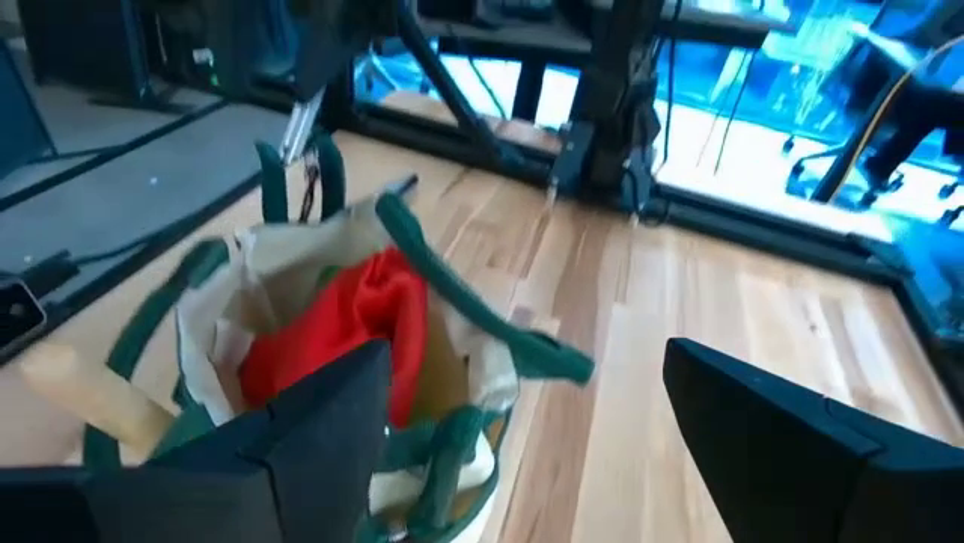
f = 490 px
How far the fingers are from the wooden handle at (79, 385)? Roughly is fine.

The gap is 15 centimetres.

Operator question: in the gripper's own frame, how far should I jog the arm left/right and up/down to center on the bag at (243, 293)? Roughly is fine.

Move the gripper 15 centimetres left and 5 centimetres down.

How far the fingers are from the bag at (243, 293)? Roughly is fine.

The gap is 23 centimetres.

